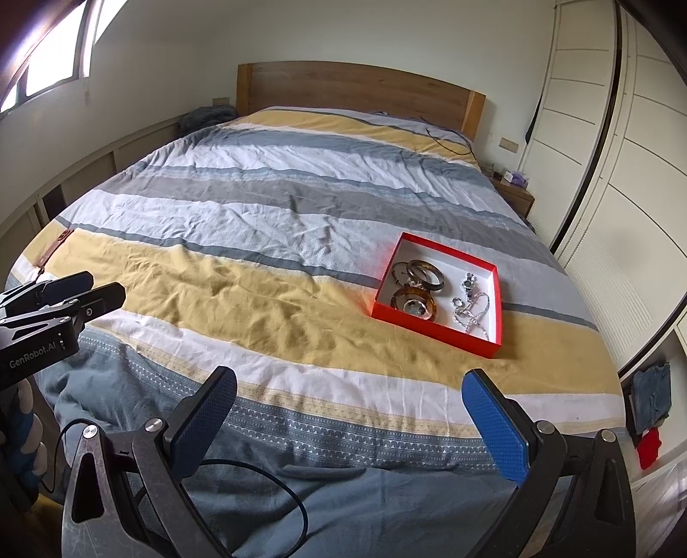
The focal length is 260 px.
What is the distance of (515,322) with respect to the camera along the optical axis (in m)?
0.408

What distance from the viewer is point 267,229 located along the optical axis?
51.1 centimetres

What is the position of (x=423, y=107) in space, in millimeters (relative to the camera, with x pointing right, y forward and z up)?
(518, 1486, 1308)

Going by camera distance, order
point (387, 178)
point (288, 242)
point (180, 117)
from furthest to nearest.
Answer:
point (180, 117) > point (387, 178) > point (288, 242)

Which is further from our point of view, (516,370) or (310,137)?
(310,137)

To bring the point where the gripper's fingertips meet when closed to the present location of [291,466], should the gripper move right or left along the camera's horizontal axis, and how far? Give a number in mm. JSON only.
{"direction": "left", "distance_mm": 62}

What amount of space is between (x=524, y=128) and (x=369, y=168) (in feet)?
5.485

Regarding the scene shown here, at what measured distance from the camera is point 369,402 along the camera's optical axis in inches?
11.18

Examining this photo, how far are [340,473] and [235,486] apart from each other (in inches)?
4.41

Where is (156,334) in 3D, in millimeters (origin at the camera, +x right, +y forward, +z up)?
(-271, 295, -59)

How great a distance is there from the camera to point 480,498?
8.05 inches

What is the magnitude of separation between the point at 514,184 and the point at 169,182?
2074 mm

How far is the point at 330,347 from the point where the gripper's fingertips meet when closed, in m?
0.217

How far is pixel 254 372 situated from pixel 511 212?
973 mm

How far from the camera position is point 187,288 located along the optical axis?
368 mm

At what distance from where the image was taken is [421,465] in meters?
0.242

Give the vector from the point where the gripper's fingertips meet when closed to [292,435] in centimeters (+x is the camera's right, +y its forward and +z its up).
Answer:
(-6.3, 12.5, -11.9)

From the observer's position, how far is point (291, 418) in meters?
0.261

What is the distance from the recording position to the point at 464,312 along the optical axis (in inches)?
16.60

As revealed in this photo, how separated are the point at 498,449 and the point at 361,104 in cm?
201.6

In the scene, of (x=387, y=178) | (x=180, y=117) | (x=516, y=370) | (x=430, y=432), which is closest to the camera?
(x=430, y=432)

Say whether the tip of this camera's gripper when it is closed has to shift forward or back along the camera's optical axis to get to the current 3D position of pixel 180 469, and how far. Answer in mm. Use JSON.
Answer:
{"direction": "back", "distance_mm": 77}

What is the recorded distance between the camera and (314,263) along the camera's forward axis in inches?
17.99

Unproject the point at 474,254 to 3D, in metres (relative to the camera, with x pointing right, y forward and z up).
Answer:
(0.274, 0.535, 0.083)

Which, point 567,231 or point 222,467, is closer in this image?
point 222,467

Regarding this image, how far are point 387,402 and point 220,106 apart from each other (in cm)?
233.7
